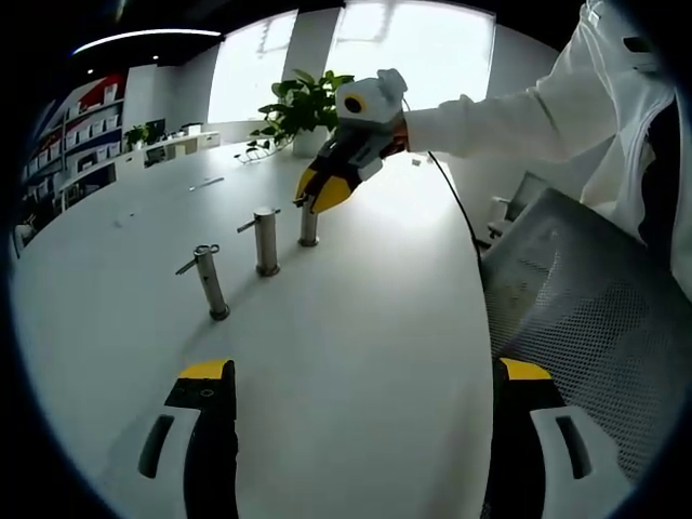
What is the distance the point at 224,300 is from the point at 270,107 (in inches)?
30.18

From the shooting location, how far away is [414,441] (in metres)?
0.111

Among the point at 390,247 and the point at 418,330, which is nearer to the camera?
the point at 418,330

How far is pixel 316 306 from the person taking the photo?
0.198 meters

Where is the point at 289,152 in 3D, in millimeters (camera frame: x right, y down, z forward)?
(-299, -466, 841)

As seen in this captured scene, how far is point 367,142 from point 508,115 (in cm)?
20.3

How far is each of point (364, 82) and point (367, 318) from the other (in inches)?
10.14

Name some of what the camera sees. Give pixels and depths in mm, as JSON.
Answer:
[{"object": "potted plant", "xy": [304, 103], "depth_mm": 663}, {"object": "white sleeve", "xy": [508, 103], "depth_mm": 205}]

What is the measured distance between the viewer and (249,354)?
14.4 cm

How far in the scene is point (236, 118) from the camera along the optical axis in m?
2.645

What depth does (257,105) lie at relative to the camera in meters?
2.452

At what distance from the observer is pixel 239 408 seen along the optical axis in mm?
109

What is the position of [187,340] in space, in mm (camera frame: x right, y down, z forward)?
(-137, 60, 136)

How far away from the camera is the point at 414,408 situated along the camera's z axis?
0.434 feet

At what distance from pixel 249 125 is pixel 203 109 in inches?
54.39

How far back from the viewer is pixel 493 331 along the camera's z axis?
22.5cm

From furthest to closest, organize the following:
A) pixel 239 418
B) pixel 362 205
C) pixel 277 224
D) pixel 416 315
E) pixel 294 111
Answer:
pixel 294 111 → pixel 362 205 → pixel 277 224 → pixel 416 315 → pixel 239 418

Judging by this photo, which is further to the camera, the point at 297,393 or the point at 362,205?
the point at 362,205
